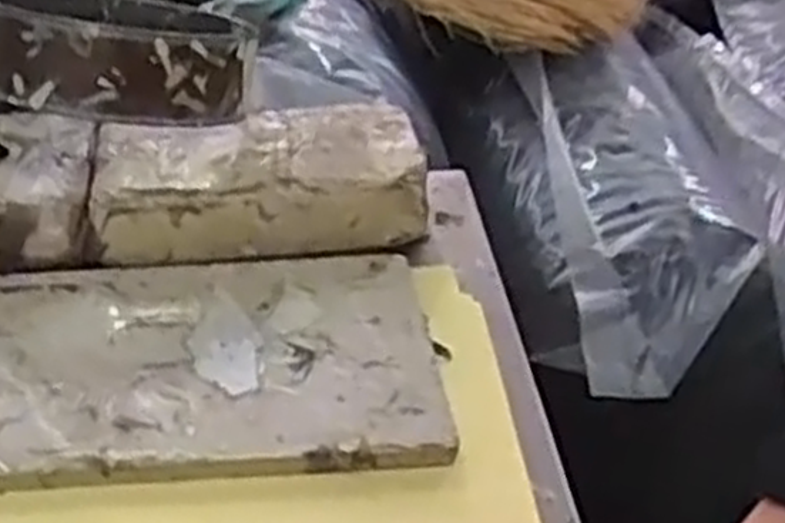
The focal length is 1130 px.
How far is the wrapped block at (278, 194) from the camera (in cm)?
69.6
